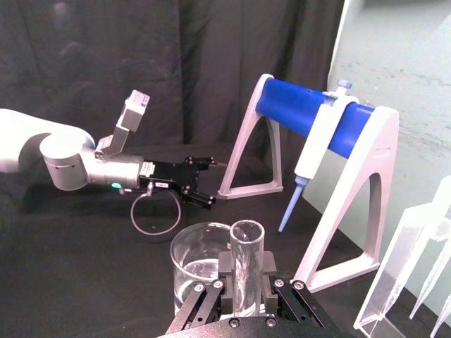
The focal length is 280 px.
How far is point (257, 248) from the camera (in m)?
0.131
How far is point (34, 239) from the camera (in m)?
0.475
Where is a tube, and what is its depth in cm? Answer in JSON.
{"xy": [246, 232], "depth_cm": 13.9}
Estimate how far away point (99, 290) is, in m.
0.397
